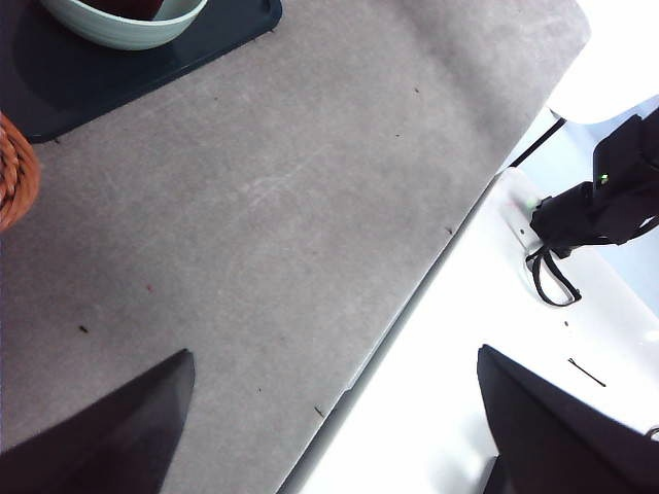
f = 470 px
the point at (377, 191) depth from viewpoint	42.2 cm
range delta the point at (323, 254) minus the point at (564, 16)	-38.2 cm
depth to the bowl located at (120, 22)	28.0 cm
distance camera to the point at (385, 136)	45.2 cm
